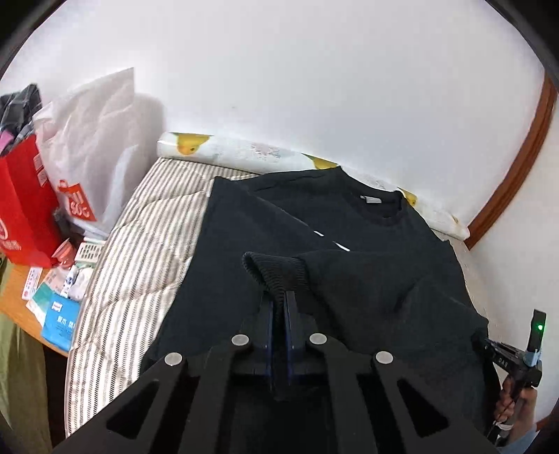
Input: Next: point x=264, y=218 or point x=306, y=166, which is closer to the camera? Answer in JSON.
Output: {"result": "point x=264, y=218"}
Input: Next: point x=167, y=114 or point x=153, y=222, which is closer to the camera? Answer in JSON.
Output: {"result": "point x=153, y=222"}
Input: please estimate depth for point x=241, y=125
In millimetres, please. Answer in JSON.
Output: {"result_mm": 335}
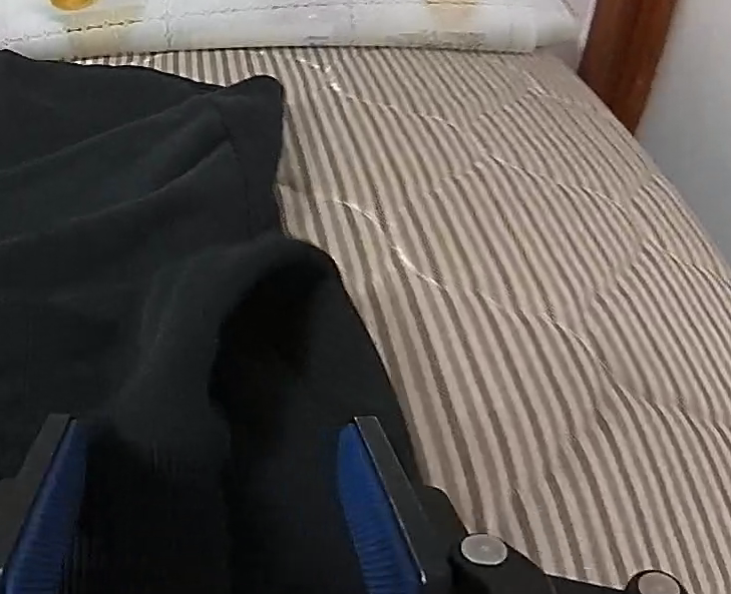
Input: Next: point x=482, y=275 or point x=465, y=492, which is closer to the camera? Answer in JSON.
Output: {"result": "point x=465, y=492"}
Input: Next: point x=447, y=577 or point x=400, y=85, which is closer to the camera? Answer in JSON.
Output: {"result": "point x=447, y=577"}
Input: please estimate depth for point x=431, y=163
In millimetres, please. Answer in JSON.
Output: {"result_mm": 327}
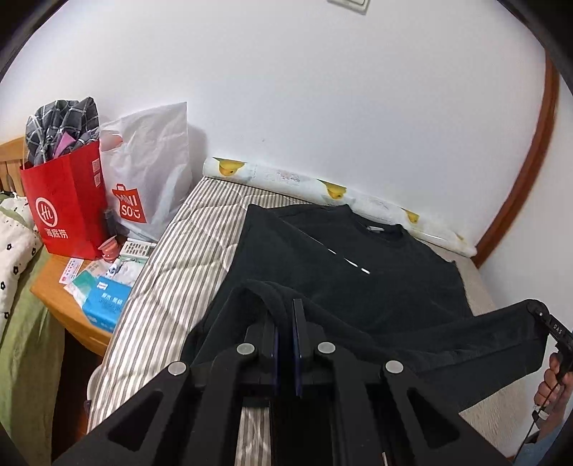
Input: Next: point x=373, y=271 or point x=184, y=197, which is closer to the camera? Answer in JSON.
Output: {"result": "point x=373, y=271"}
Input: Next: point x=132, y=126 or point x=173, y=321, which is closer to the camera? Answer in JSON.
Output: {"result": "point x=173, y=321"}
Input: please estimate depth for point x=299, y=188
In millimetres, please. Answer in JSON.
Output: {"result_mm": 461}
